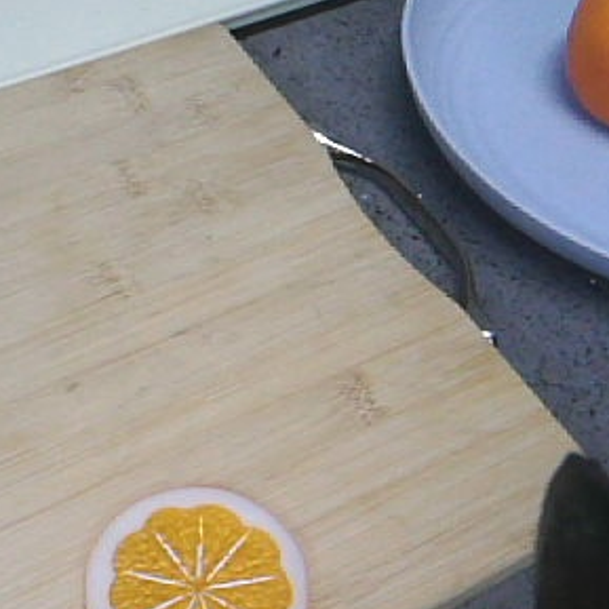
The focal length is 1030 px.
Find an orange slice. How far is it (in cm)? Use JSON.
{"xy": [199, 578], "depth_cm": 27.3}
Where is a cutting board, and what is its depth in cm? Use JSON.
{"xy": [15, 312], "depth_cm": 32.5}
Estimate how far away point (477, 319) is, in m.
0.344
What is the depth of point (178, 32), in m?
0.409
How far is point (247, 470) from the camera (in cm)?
29.5
